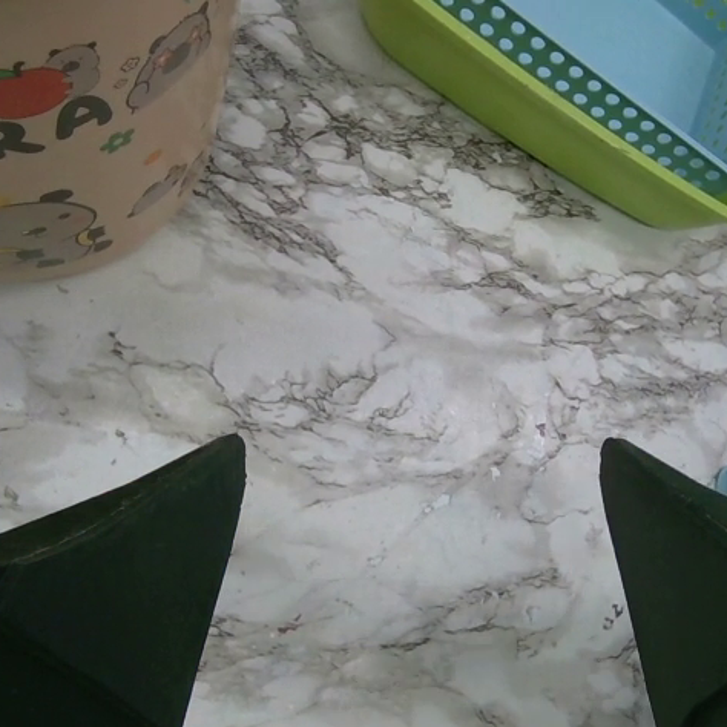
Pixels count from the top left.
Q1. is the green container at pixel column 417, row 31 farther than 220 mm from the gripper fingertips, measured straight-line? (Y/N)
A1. Y

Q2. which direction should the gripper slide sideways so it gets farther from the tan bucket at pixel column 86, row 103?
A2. Right

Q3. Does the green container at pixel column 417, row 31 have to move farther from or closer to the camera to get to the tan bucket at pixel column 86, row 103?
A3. Closer

